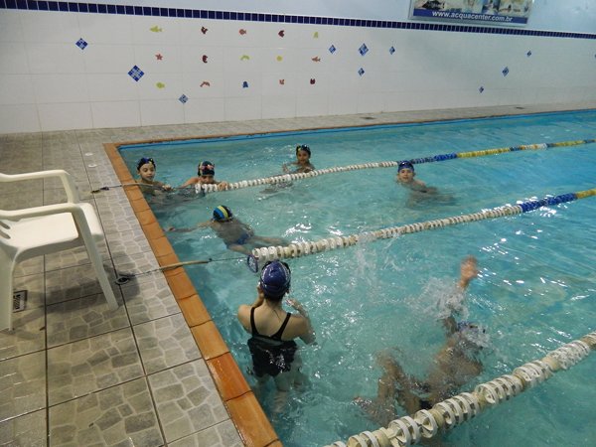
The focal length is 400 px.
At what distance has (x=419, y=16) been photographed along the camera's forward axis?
9398mm

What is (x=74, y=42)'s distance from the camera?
21.8ft

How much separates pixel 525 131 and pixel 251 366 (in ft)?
32.3

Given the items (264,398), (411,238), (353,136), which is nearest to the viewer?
(264,398)

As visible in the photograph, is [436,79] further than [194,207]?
Yes

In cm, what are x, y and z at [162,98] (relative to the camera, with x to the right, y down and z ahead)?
(-256, -235, 763)

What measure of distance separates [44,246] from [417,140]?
7656mm

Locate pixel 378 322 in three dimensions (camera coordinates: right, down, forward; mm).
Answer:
(664, 811, 3322)

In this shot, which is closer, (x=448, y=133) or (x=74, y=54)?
(x=74, y=54)

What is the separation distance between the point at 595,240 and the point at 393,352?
344cm

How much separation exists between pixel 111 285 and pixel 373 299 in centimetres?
214

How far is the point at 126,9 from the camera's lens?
6801 millimetres

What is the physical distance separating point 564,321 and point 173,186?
4891 millimetres

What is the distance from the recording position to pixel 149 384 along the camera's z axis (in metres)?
2.13

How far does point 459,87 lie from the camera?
10906 mm

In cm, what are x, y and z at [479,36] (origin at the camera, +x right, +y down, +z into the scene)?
(472, -487, 1053)

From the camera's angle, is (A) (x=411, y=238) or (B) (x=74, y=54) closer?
(A) (x=411, y=238)

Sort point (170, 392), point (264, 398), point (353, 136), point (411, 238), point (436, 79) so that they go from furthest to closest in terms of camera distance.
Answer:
1. point (436, 79)
2. point (353, 136)
3. point (411, 238)
4. point (264, 398)
5. point (170, 392)

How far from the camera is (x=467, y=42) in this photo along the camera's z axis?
10430 millimetres

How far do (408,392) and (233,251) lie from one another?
223 cm

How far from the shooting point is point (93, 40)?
6.75 m

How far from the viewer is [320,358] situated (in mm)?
2928

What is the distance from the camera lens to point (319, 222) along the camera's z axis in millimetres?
4965
